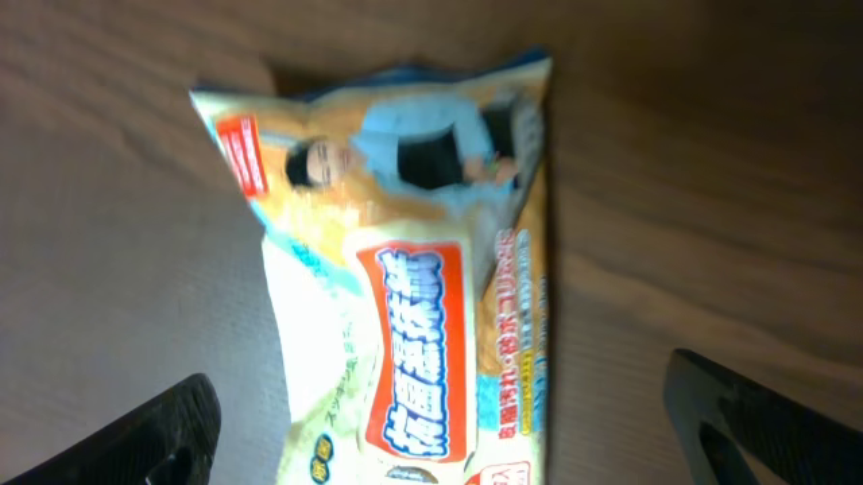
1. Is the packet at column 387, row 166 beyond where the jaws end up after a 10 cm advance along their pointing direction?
no
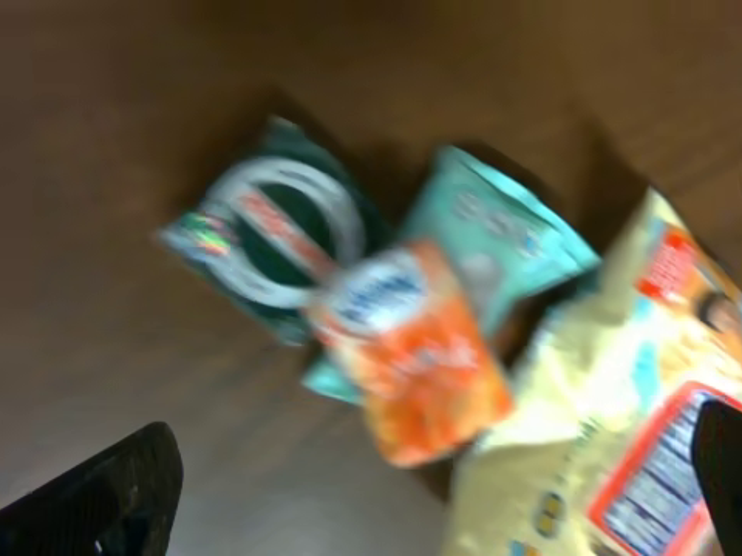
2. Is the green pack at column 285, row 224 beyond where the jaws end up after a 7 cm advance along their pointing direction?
yes
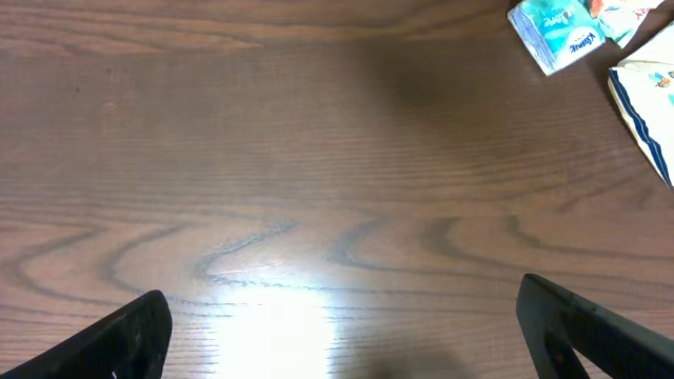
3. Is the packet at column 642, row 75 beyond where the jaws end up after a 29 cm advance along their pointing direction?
no
